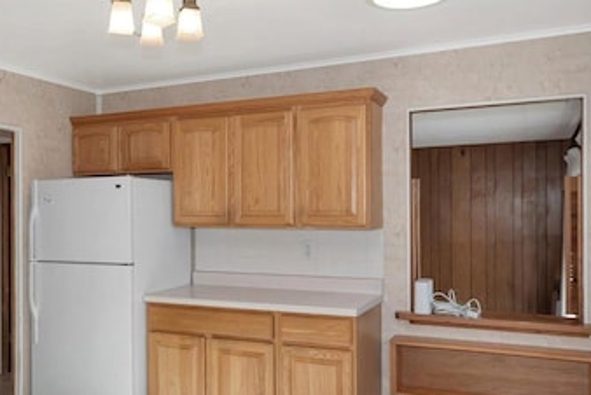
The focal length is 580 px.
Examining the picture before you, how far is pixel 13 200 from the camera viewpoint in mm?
4008

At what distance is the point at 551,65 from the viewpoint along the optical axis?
3535 mm

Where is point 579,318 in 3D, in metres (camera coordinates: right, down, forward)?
(1.62, 0.70, 3.50)

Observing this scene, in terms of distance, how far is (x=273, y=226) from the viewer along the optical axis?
376 cm

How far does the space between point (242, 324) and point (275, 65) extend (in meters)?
1.80

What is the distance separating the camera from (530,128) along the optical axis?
371cm

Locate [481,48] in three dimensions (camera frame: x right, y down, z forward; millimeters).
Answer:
(1108, -898, 3666)

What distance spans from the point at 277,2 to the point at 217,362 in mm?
2154

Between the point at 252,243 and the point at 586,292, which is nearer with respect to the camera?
the point at 586,292

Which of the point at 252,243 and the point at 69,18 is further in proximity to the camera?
the point at 252,243

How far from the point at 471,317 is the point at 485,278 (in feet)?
0.87

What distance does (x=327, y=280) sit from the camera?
12.9 ft

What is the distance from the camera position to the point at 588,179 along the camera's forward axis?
3.45 m

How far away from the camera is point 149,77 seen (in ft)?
14.4

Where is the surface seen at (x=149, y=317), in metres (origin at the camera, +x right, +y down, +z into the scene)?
(-0.98, 0.80, 3.78)

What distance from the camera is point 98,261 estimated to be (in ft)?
12.3

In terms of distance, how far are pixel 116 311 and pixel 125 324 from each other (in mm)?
101

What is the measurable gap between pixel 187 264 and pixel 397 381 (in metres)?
1.70

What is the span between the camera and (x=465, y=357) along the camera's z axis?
3.75 metres

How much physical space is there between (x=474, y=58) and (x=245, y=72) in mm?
1547

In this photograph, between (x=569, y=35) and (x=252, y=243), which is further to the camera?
(x=252, y=243)
